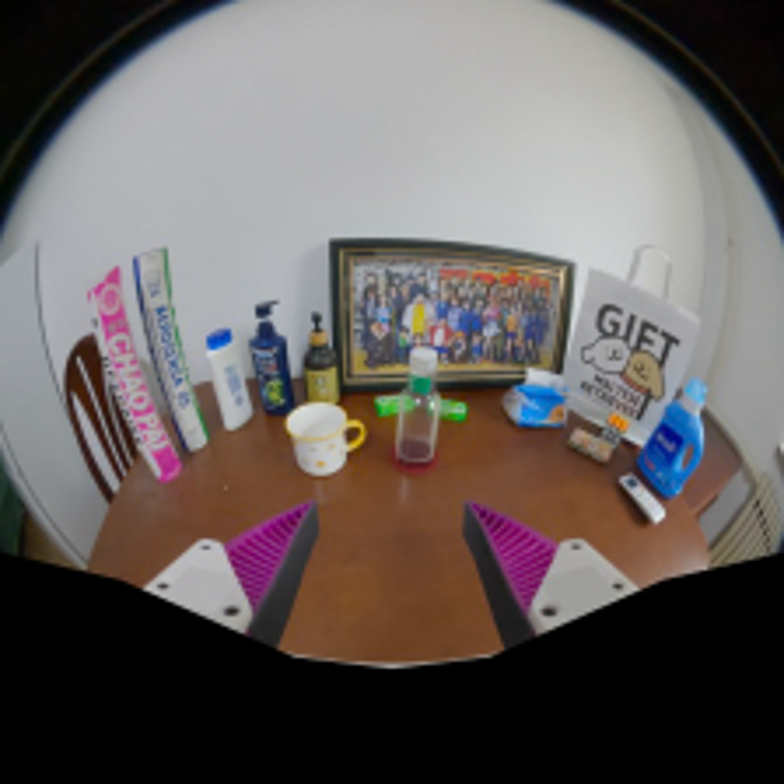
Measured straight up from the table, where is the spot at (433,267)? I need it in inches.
11.0 inches
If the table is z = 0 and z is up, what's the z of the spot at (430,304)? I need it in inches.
7.8 inches
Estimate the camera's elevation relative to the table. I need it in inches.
15.1 inches
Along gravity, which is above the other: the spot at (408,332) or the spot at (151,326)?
the spot at (151,326)
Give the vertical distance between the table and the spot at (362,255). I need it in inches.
11.9 inches
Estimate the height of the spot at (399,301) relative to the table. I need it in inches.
8.0 inches
